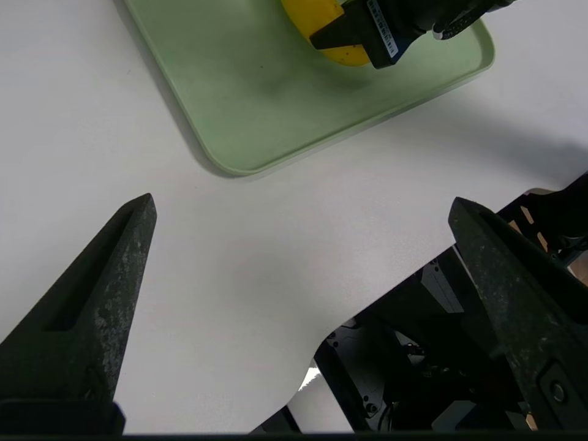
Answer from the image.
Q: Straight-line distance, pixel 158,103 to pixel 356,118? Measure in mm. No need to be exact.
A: ~181 mm
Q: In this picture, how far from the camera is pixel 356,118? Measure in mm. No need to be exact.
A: ~379 mm
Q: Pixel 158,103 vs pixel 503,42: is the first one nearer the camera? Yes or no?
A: yes
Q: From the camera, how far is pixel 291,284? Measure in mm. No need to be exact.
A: ~317 mm
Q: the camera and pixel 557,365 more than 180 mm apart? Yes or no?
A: no
